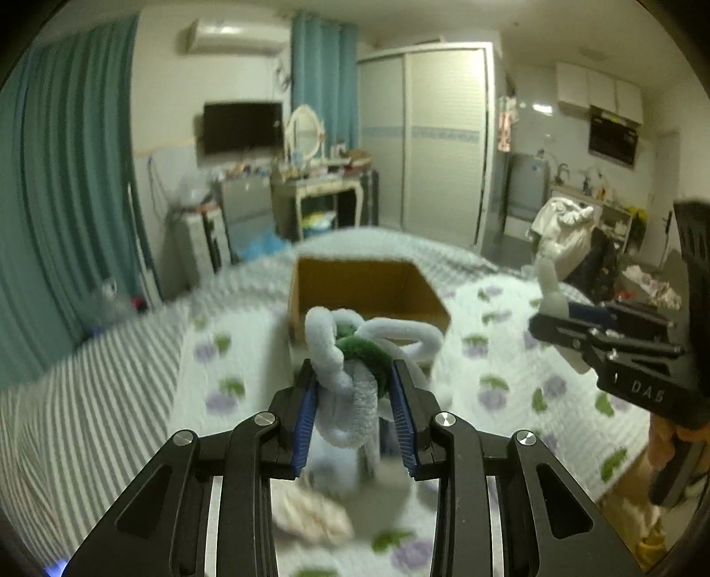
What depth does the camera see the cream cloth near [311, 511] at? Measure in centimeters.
20 cm
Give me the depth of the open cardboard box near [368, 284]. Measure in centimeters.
50 cm
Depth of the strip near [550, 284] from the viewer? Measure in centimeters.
15 cm
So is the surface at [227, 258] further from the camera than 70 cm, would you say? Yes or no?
Yes
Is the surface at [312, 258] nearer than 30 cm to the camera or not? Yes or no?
No
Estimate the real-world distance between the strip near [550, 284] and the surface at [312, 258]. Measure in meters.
0.37 m
